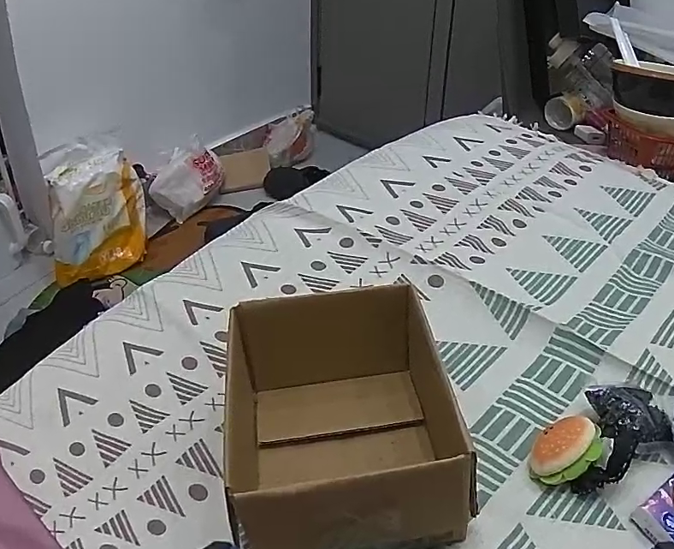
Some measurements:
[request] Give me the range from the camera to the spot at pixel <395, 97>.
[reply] 70.0 inches
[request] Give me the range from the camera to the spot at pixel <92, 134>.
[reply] 54.9 inches
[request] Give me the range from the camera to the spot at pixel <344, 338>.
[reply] 21.1 inches
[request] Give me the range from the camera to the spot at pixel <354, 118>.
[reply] 75.9 inches
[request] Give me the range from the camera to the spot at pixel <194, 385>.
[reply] 22.5 inches
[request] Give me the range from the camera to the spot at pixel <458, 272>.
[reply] 26.7 inches
